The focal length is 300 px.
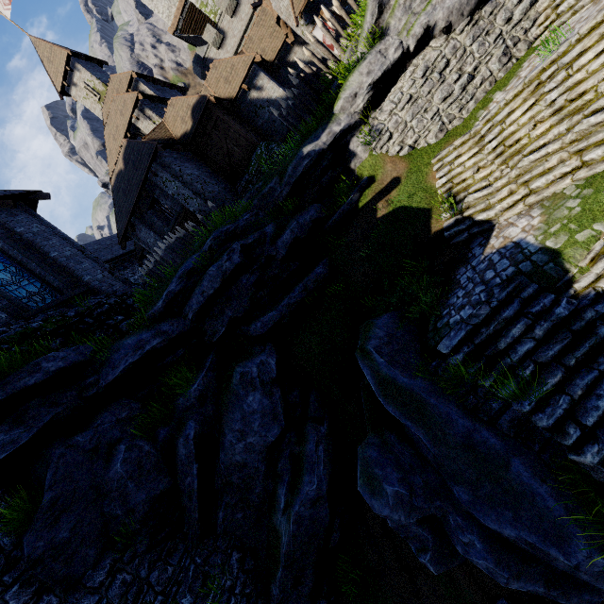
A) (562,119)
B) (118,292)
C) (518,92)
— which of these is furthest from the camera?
(118,292)

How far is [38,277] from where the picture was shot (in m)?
11.3

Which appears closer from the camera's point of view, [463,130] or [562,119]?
[562,119]

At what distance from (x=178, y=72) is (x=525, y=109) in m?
94.8

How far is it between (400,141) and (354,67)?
3264 mm

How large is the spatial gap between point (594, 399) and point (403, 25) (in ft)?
41.3

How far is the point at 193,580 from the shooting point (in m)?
7.44

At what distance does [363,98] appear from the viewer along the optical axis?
11281 millimetres

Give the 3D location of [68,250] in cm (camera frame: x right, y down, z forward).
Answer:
(-943, -208, 1220)

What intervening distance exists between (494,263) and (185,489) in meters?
9.68

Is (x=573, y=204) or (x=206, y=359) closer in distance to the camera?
(x=573, y=204)

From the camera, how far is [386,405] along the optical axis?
644 cm

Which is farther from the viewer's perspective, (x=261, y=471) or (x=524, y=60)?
(x=524, y=60)

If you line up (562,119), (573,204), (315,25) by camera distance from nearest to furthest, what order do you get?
1. (573,204)
2. (562,119)
3. (315,25)

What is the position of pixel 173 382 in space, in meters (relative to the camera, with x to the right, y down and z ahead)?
(-3.87, 2.42, 9.07)

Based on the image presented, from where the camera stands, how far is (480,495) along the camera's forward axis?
16.5 ft

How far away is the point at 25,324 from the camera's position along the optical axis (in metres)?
9.30

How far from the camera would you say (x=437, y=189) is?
34.1 feet

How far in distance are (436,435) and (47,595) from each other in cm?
867

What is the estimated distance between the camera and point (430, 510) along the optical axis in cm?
532

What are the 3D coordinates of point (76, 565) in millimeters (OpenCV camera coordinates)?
(-4996, 5855, 6703)

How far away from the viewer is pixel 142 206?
18250mm

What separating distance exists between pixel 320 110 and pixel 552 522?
589 inches
